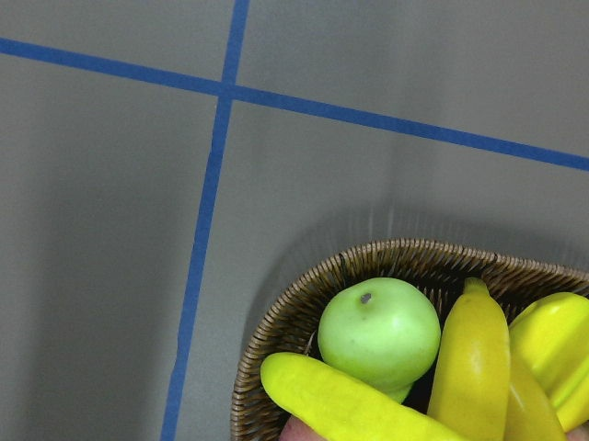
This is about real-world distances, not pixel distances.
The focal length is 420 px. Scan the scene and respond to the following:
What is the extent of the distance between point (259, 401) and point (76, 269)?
15.6 cm

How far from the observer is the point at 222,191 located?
0.303 meters

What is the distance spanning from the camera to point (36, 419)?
0.300 m

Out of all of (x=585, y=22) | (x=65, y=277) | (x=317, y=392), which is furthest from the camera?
(x=585, y=22)

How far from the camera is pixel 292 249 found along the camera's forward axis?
30.9 cm

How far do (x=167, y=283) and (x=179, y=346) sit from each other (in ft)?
0.154

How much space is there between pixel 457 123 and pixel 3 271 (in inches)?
13.42

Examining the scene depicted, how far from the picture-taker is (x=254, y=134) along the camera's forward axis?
0.992 feet

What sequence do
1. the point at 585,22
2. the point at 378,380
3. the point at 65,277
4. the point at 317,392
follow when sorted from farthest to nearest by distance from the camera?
the point at 585,22 > the point at 65,277 > the point at 378,380 > the point at 317,392

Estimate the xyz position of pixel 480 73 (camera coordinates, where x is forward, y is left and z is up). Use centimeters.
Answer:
(31.5, -13.8, 10.9)

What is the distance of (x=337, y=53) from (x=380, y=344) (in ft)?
0.659

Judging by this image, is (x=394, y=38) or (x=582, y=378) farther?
(x=394, y=38)

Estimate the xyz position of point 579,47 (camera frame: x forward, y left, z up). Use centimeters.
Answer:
(32.0, -21.6, 13.0)

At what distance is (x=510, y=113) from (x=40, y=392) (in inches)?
15.68

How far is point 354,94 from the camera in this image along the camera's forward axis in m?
0.307

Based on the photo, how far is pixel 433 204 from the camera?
1.042 feet

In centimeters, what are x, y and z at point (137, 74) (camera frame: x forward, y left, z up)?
(29.3, 10.8, 10.0)

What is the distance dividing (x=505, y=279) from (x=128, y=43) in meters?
0.307

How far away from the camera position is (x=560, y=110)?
0.322m

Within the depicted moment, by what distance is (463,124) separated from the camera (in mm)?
316

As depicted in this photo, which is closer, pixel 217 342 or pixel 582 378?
pixel 582 378

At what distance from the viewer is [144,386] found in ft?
1.002
